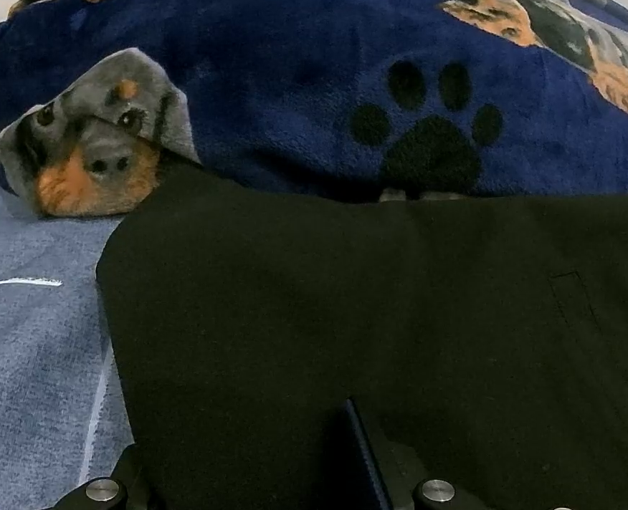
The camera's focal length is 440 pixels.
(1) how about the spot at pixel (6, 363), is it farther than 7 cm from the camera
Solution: yes
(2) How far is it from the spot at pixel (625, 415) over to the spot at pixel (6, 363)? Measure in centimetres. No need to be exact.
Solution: 23 cm
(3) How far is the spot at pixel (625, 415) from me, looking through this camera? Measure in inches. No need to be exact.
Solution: 5 in
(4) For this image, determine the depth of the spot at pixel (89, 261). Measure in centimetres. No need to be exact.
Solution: 18 cm
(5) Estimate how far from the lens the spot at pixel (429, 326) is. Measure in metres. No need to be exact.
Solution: 0.14 m
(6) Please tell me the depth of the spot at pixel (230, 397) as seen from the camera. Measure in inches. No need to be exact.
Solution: 4 in
